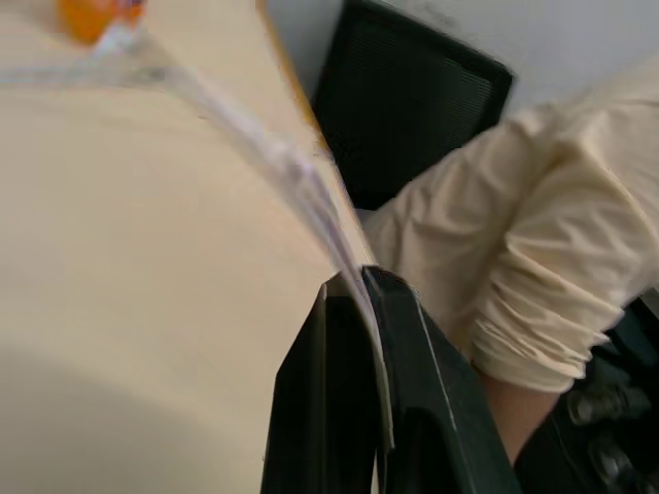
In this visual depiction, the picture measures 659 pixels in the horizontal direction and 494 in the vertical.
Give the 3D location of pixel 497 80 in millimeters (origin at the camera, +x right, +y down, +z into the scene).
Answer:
(360, -344, 841)

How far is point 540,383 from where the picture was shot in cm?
41.1

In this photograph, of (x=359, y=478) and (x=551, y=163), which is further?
(x=551, y=163)

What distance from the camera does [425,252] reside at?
22.39 inches

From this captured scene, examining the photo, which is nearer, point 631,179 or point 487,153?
point 631,179

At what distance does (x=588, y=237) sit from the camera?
0.391 meters

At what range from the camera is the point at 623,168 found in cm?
38.7

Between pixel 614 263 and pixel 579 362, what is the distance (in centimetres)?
10.7

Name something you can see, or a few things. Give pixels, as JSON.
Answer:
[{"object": "black chair", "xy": [412, 114]}]

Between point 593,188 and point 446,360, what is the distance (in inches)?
16.18

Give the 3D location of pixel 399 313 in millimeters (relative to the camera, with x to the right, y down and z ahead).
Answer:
(13, 12, 71)

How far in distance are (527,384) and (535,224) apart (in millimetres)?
166

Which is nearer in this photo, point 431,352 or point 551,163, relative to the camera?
point 431,352

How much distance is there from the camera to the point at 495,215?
50.2 centimetres

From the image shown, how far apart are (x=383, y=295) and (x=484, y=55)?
2.959ft

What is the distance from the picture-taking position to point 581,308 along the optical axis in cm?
39.3

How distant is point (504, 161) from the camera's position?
19.61 inches

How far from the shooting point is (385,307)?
0.071m
